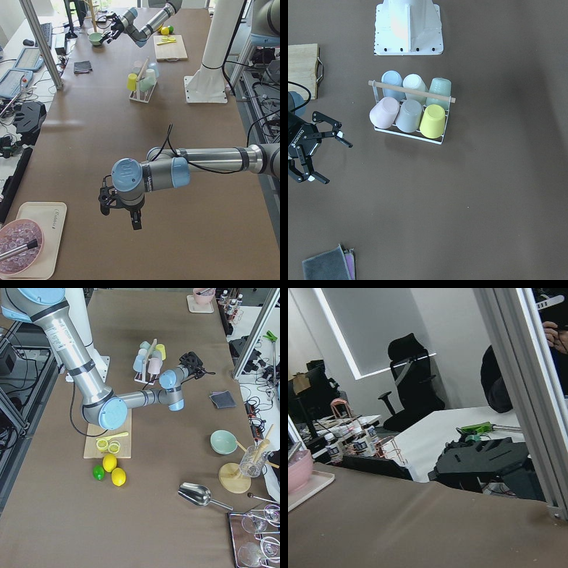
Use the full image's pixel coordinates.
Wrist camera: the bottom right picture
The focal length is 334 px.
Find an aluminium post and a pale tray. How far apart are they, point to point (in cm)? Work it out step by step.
Aluminium post: pixel (525, 390), depth ≈ 44.0 cm
Pale tray: pixel (298, 494), depth ≈ 111.4 cm
Gap across the image ≈ 64.5 cm
Depth gap = 111.4 - 44.0 = 67.4 cm
Total distance = sqrt(gap across the image^2 + depth gap^2) = sqrt(64.5^2 + 67.4^2) = 93.3 cm
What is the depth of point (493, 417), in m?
1.36
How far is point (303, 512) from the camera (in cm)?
95.7
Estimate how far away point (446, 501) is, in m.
0.70
